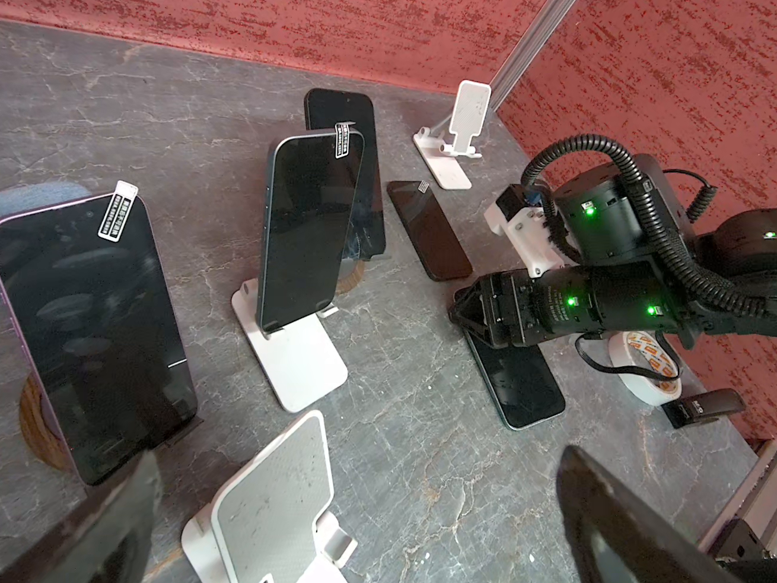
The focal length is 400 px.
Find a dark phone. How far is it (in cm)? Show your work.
Location: (436, 243)
Edge pixels: (405, 181), (453, 279)
Size in the image = √((453 - 405)² + (279 - 181)²) = 109 px
Actual size ≈ 14.6 cm
Distance from the camera = focal length × actual size / size in the image = 400 × 14.6 / 109 = 53.6 cm
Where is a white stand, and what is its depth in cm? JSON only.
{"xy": [298, 355], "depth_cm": 34.5}
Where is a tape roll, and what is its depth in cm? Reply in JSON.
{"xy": [633, 347], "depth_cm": 56.6}
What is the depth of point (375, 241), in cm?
38.3
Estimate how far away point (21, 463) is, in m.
0.240
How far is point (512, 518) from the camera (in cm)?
34.8
